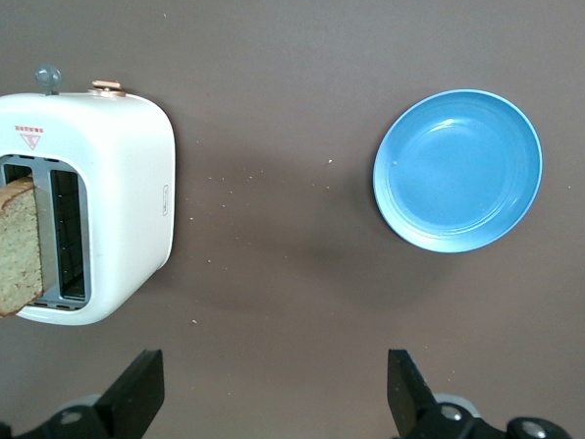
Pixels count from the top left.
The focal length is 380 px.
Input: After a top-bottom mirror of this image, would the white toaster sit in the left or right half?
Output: Left.
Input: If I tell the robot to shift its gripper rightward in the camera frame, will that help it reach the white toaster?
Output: No.
